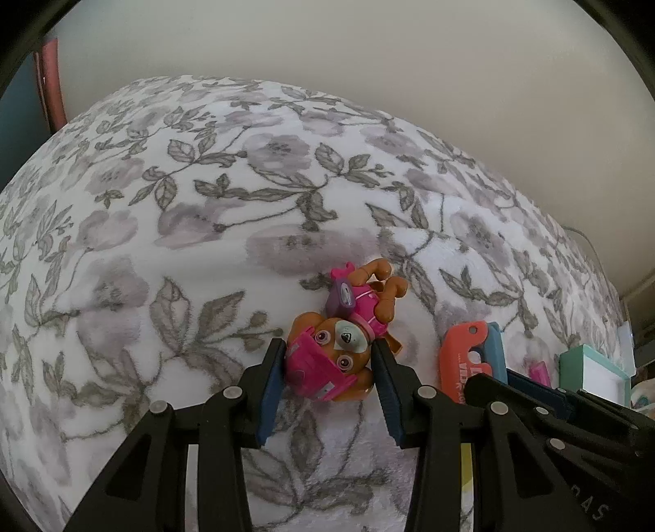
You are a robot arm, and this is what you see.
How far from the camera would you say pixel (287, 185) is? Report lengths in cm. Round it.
19
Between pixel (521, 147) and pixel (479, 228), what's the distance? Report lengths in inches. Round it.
9
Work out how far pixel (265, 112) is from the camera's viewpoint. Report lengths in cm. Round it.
25
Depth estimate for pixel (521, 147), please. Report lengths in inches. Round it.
10
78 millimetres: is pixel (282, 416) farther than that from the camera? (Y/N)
Y
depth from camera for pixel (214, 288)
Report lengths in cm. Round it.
13
